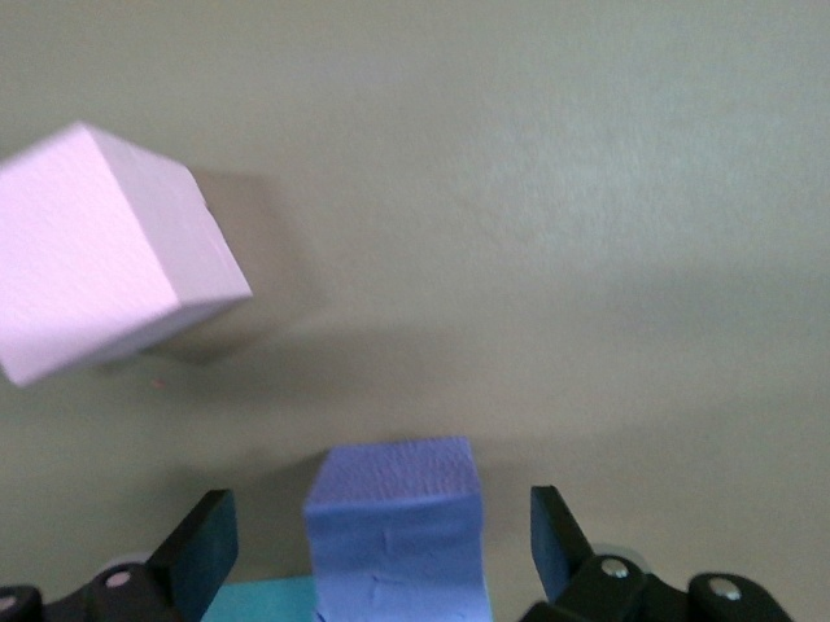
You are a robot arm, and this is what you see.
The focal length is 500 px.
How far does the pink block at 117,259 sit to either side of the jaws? That's 80 mm left.
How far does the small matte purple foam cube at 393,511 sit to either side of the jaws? That's 3 mm right.
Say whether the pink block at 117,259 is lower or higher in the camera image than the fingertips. In the camera image, the pink block at 117,259 appears higher than the fingertips.
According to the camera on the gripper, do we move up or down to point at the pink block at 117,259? The answer is up.
